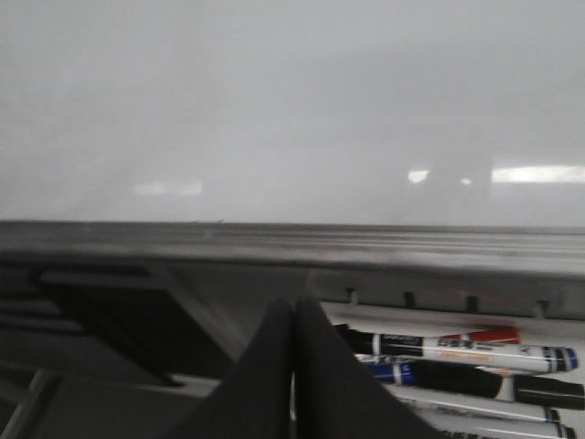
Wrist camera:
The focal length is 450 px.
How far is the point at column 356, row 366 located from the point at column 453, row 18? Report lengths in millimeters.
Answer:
140 mm
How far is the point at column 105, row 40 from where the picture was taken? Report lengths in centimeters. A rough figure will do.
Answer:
22 cm
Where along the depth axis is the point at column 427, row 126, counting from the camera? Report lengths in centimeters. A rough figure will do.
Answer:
18 cm
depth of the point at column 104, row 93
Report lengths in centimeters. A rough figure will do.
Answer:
23 cm
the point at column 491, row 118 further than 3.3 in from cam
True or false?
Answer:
True
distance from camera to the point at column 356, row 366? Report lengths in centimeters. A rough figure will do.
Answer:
8 cm
